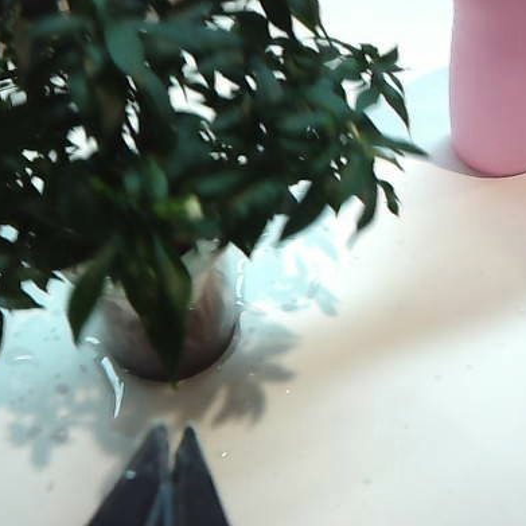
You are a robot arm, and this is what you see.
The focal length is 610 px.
Could you work out how far sideways the hand needs to shift to line up with the plant @ x=158, y=82? Reply in plain English. With respect to the gripper tips, the lateral displacement of the plant @ x=158, y=82 is 1.3 centimeters to the left.
How far forward of the tool tip is the plant @ x=158, y=82, along the tool axis? Reply in plain English. Along the tool axis, the plant @ x=158, y=82 sits beyond the tool tip by 10.5 centimeters.
up/down in my cam frame to face the plant @ x=158, y=82
Reply in plain English. In the wrist camera image, pointing straight at the plant @ x=158, y=82 requires the gripper to move up.
